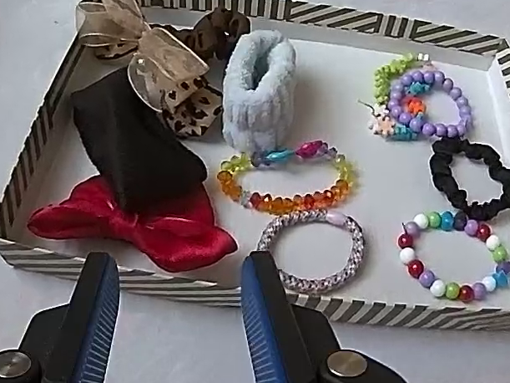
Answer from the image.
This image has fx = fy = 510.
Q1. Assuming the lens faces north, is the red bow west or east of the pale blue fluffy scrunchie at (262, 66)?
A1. west

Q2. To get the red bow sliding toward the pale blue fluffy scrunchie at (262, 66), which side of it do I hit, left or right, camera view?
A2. left

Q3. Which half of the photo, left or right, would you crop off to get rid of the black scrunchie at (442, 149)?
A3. right

